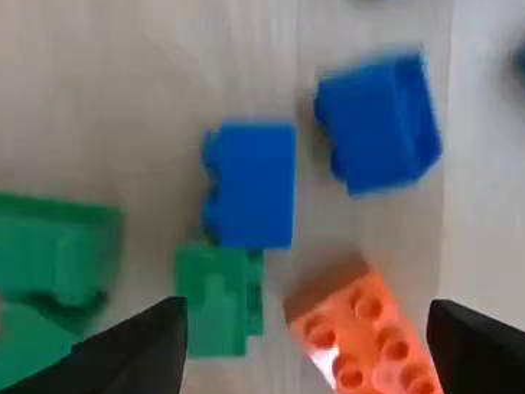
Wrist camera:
> For a straight-on approach to the orange block at (361, 368), what lateral and vertical repositioning does the gripper need first, in cm?
Right 1.8 centimeters / down 3.6 centimeters
> In a straight line, how far is the small green block at (218, 302) from the fingertips, in cm?
3.4 centimeters
> Give me the depth of the orange block at (361, 368). Give it in cm.
14.7 centimeters
